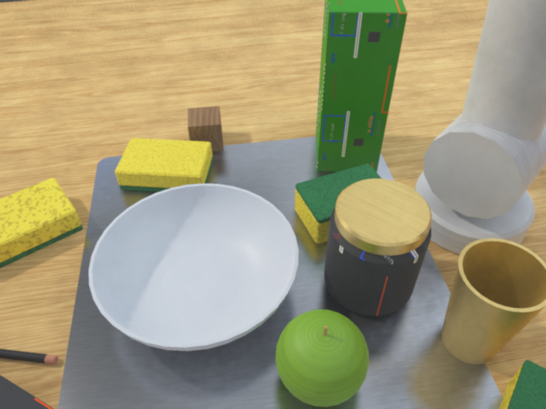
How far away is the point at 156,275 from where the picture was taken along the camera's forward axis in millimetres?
473

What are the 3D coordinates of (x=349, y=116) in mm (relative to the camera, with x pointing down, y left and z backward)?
(-98, -84, -531)

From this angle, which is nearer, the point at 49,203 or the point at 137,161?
the point at 49,203

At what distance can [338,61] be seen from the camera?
1.593 ft

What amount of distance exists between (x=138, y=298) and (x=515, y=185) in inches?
13.86

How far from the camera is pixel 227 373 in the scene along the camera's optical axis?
1.334ft

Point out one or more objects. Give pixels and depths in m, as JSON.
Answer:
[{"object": "jar", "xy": [376, 245], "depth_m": 0.377}, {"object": "cup", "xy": [502, 284], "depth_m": 0.403}, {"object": "sponge", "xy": [163, 164], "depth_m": 0.557}, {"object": "bowl", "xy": [194, 266], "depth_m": 0.482}]

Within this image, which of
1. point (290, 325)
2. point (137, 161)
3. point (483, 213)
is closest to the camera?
point (290, 325)

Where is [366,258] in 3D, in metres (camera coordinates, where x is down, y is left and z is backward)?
(0.044, -0.076, -0.388)

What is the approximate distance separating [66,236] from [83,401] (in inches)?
7.46

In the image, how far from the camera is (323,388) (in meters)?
0.347

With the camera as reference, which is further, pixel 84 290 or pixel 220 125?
pixel 220 125

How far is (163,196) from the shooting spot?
1.620ft

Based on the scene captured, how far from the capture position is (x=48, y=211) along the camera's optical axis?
502mm

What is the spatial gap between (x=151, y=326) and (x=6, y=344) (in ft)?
0.429

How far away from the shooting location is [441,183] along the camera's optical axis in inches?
18.42

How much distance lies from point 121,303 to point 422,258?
26.7cm

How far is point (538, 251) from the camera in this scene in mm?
498
